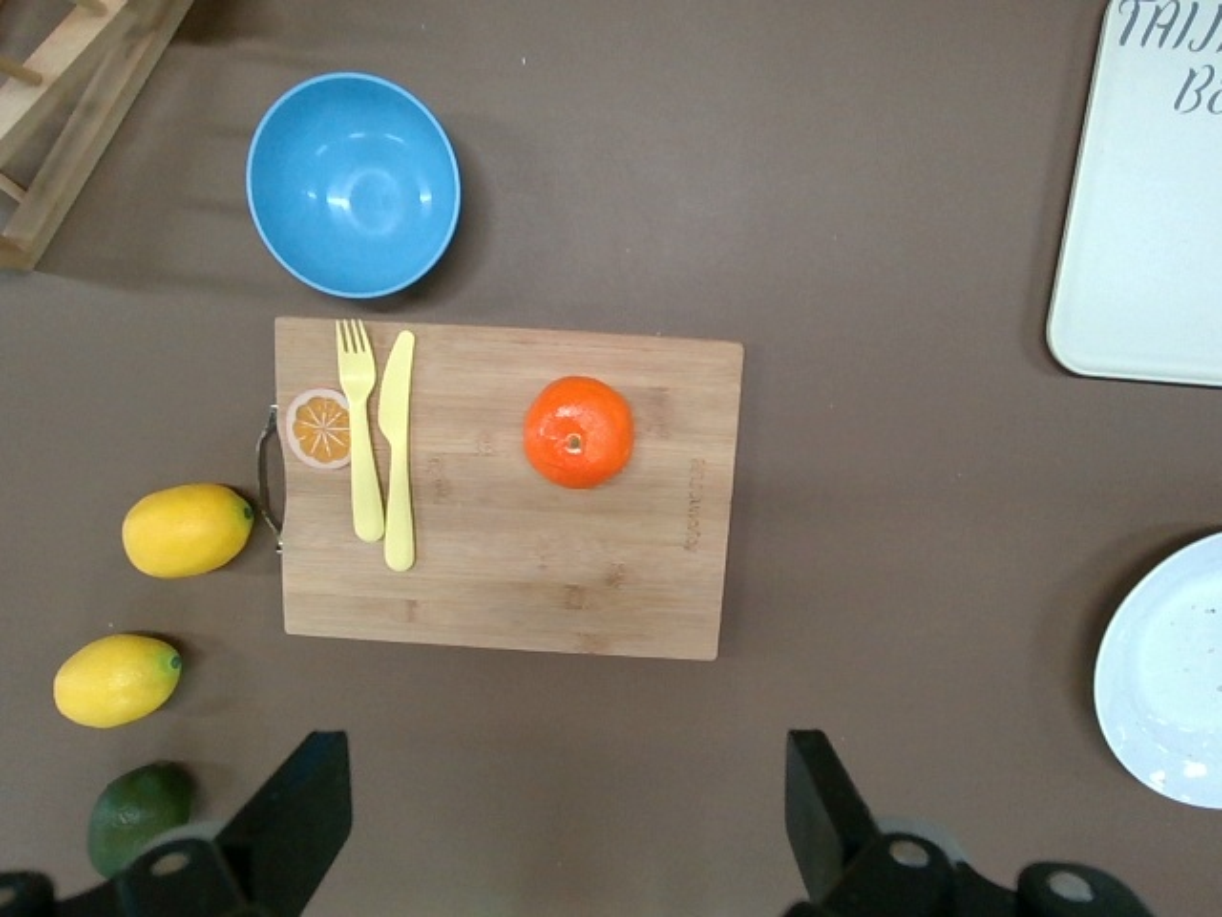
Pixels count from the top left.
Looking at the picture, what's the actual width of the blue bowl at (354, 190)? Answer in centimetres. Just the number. 13.4
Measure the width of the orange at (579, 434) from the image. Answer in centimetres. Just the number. 7.0
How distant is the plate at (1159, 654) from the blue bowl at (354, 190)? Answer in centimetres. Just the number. 68.4
